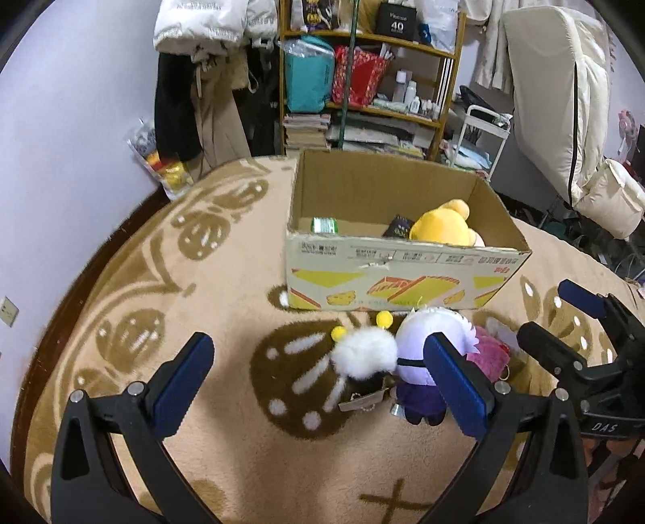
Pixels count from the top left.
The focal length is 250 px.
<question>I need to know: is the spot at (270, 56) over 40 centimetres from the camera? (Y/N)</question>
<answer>Y</answer>
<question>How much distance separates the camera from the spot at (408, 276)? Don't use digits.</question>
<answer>twenty-one centimetres</answer>
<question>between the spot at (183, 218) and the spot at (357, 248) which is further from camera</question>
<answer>the spot at (183, 218)</answer>
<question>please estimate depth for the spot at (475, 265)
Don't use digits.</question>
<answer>nineteen centimetres</answer>
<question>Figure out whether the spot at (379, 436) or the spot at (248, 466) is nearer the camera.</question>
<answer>the spot at (248, 466)</answer>
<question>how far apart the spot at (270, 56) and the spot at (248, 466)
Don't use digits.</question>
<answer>one hundred twenty-nine centimetres</answer>
